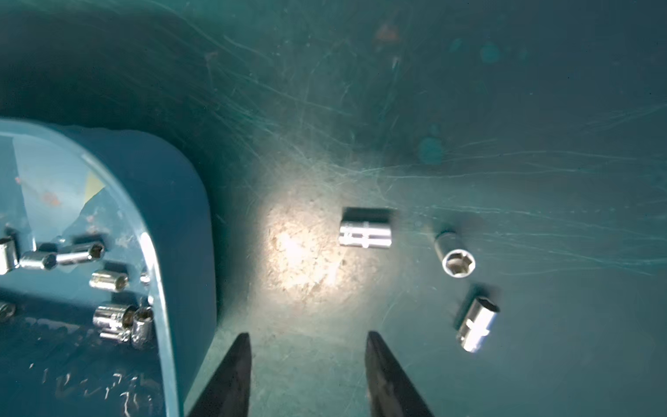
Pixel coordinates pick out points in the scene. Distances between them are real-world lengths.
| the spot at (36,317) → the spot at (11,278) length | 3.2 cm |
| the spot at (227,347) → the spot at (398,51) length | 19.2 cm |
| the spot at (470,325) → the spot at (103,381) length | 22.2 cm |
| camera-to-spot at (398,51) distance | 13.6 cm |
| nearer to lens (the spot at (470,325) / the spot at (227,347)) | The spot at (470,325) |
| distance from camera to the spot at (103,381) | 17.5 cm |
